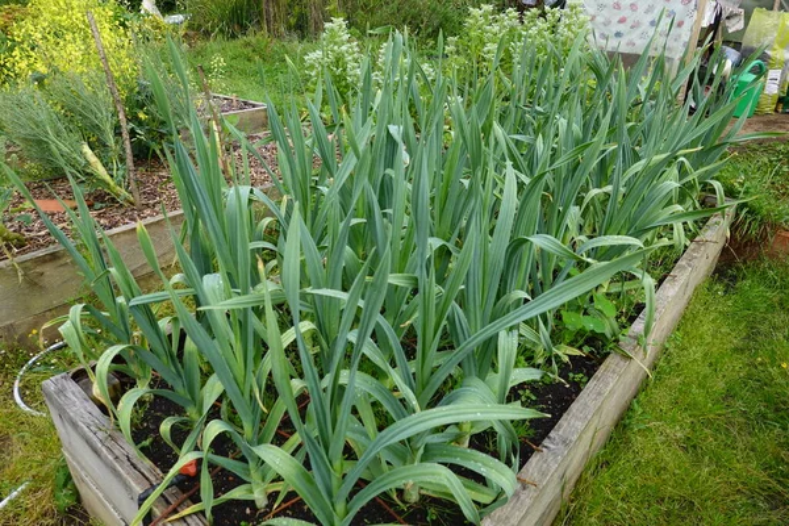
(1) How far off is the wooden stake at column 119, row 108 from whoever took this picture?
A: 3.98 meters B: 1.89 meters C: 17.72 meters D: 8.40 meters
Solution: A
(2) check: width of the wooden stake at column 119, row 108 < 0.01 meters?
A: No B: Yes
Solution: A
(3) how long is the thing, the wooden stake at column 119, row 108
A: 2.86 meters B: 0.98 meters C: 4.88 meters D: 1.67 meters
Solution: B
